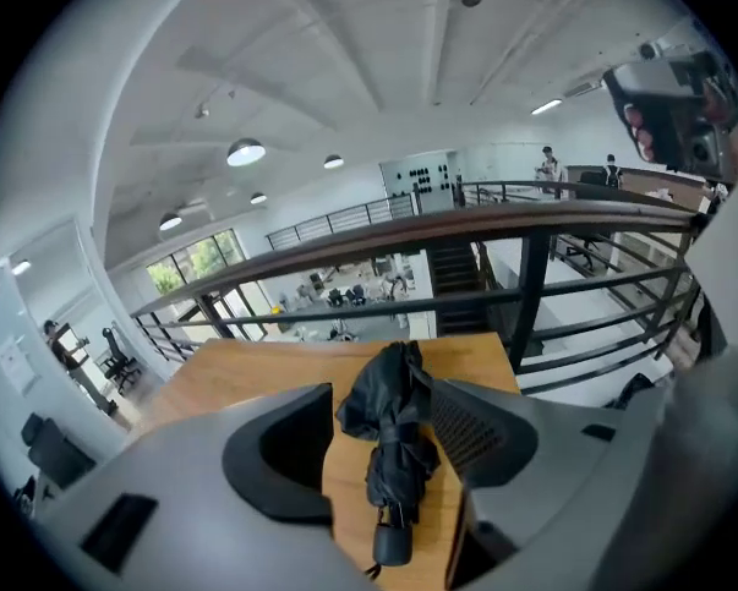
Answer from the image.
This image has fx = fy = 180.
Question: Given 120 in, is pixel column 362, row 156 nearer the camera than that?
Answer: Nope.

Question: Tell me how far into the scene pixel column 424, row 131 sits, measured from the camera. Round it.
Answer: 466 cm.

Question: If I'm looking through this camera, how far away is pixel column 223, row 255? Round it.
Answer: 607 cm.

